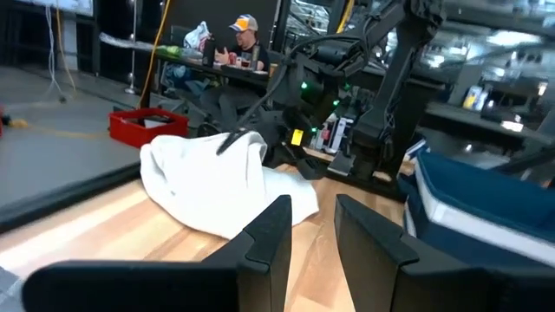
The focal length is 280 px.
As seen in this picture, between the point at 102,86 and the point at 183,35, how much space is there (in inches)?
66.99

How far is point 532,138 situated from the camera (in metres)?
0.961

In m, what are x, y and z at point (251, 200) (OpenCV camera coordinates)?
(-0.045, 0.065, 0.432)

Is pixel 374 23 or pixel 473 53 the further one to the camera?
pixel 473 53

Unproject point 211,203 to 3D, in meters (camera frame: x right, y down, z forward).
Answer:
(-0.107, 0.070, 0.436)

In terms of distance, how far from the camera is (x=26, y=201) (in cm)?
35.5

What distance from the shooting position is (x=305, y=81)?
15.87 inches

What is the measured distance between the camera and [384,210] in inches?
23.44

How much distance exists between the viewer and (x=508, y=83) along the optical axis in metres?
2.861

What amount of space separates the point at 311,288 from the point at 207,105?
311.5cm

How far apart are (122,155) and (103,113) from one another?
1177 mm

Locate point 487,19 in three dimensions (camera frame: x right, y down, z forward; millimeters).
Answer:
(2081, -1391, 2777)

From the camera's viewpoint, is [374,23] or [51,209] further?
[374,23]

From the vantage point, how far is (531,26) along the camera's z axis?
2700 millimetres

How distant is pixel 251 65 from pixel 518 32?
8.683 ft

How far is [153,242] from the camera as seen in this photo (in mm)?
354

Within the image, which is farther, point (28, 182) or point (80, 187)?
point (28, 182)

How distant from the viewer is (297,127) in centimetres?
46.7

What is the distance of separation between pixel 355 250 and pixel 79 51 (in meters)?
5.742

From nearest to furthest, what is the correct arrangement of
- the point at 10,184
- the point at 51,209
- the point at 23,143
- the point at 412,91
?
1. the point at 51,209
2. the point at 412,91
3. the point at 10,184
4. the point at 23,143

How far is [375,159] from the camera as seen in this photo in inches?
25.84

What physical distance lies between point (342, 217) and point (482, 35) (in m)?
3.664

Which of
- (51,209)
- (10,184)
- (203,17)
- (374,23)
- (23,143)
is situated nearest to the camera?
(51,209)
